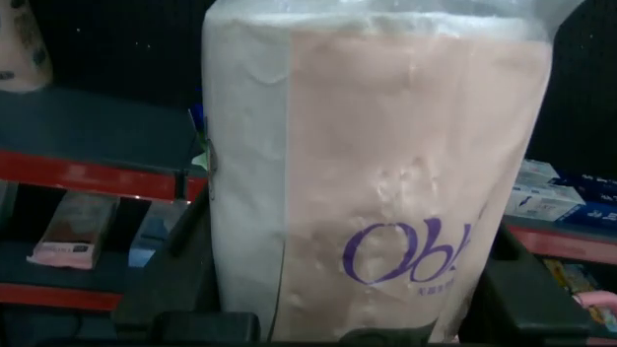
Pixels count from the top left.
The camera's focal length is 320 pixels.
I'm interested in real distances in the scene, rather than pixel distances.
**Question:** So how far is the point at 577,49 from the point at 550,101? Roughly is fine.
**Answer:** 11 centimeters

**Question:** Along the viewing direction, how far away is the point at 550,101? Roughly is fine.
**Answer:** 73 centimeters

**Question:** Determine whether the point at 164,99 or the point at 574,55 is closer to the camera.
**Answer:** The point at 164,99

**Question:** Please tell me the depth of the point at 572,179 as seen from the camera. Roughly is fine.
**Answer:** 58 centimeters

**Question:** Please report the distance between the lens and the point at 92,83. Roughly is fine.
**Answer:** 52 centimeters

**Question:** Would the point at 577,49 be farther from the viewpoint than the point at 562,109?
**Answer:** Nope

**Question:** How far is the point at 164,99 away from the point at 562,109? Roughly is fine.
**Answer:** 86 centimeters

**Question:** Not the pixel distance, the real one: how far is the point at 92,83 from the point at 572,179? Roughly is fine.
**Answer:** 84 centimeters

